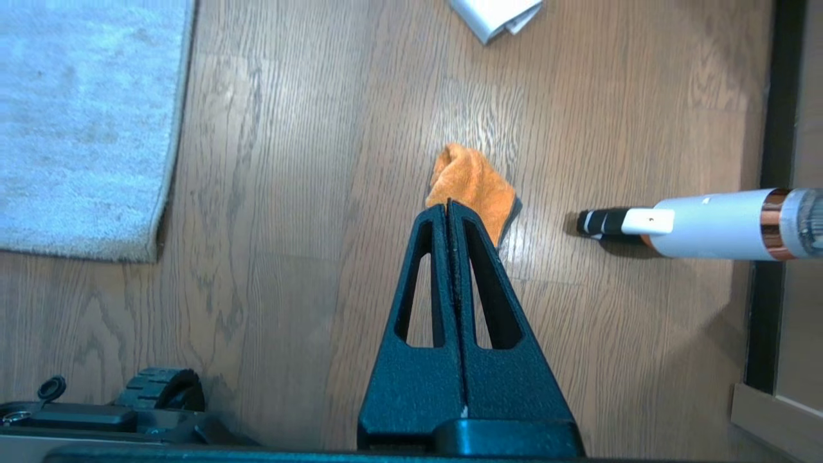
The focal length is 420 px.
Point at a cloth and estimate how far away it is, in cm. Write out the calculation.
Location: (467, 181)
Edge pixels: (434, 168), (512, 213)
Size in pixels = √((512 - 434)² + (213 - 168)²) = 90 px
Physical size ≈ 13.1 cm
Depth = focal length · physical size / size in pixels = 420 · 13.1 / 90 = 61.1 cm
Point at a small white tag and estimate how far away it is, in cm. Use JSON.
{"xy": [647, 220], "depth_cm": 49.8}
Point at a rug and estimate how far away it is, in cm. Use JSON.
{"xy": [95, 53], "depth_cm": 62.6}
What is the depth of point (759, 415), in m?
0.558
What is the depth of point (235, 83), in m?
0.632
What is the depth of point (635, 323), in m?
0.614
